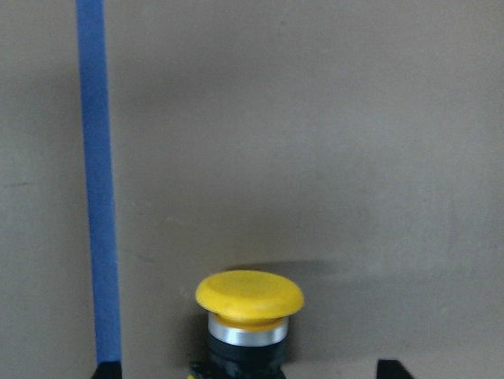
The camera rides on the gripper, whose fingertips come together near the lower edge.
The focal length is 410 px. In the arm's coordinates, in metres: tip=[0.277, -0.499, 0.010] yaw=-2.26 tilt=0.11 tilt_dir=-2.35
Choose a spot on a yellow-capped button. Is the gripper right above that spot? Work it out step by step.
Yellow-capped button: at (247, 298)
Going straight down, the gripper lands at: (251, 366)
Error right in the image: about -0.004 m
Error up in the image: about 0.033 m
Image right, in the arm's axes = (cos(yaw), sin(yaw)) = (cos(-2.26), sin(-2.26)) = (-0.636, -0.772)
Image up, in the arm's axes = (-sin(yaw), cos(yaw)) = (0.772, -0.636)
Move = error right * image right + error up * image up = -0.004 * (-0.636, -0.772) + 0.033 * (0.772, -0.636) = (0.028, -0.018) m
New position = tip + move = (0.277, -0.499) + (0.028, -0.018) = (0.305, -0.517) m
Distance to move = sqrt(0.028^2 + (-0.018)^2) = 0.033 m
Lined up (within 0.02 m)? 0.033 >= 0.02, so no
